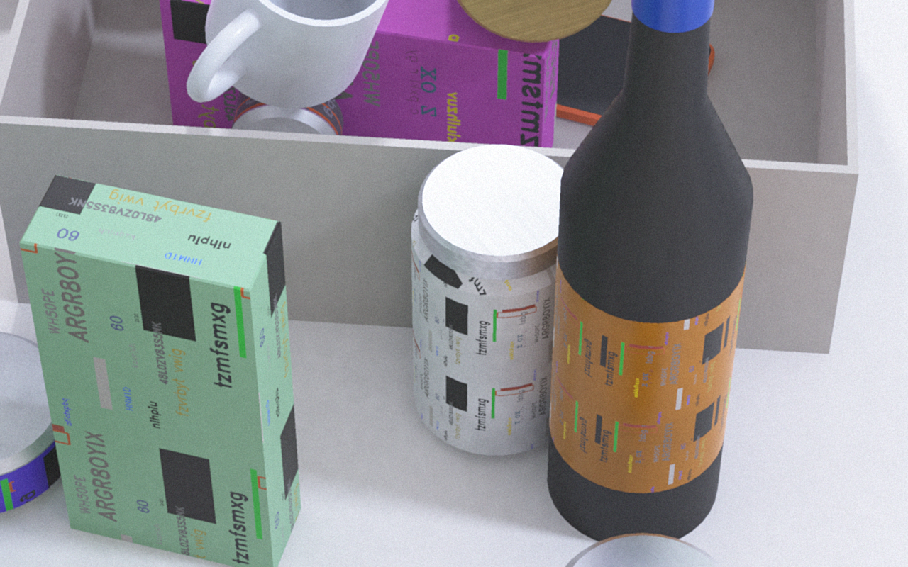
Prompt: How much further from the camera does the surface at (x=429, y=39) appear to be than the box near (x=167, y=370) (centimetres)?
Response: 17.9 cm

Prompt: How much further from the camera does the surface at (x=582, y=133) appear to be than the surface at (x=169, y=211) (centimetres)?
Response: 28.8 cm

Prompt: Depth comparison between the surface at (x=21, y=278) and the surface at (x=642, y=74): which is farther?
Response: the surface at (x=21, y=278)

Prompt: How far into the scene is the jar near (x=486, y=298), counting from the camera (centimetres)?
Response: 110.2 cm

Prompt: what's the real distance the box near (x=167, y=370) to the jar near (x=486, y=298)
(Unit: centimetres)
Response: 13.9 cm

